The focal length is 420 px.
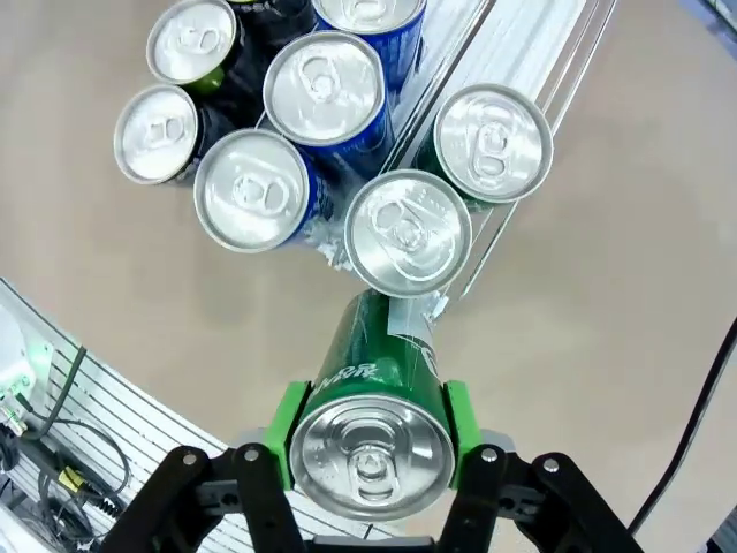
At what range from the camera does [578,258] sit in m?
0.301

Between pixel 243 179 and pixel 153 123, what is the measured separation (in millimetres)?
69

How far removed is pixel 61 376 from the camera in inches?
19.47

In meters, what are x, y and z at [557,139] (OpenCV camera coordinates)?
(0.148, -0.114, 0.287)

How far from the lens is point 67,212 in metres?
0.316

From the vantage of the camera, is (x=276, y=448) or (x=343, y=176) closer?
(x=276, y=448)

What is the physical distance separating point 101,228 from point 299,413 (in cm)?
30.3

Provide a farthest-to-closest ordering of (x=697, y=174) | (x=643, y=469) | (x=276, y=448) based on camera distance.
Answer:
1. (x=643, y=469)
2. (x=697, y=174)
3. (x=276, y=448)

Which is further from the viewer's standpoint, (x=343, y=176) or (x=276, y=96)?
(x=343, y=176)

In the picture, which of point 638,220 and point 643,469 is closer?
point 638,220

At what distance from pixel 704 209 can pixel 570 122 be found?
159mm

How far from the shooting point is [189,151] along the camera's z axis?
179 mm

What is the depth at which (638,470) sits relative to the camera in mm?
330

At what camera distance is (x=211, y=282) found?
1.049ft

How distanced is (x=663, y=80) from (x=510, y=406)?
32.4 centimetres

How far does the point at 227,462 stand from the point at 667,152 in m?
0.384

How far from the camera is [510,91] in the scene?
0.155m

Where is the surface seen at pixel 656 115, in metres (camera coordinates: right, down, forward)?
(0.250, -0.148, 0.276)

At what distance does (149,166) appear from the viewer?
18.4 cm

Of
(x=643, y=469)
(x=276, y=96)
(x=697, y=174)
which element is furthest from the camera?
(x=643, y=469)

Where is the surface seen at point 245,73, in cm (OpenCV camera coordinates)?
(-6.8, -11.8, 20.2)

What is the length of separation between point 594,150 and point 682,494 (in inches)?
15.62

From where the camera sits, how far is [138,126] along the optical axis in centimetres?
18.0
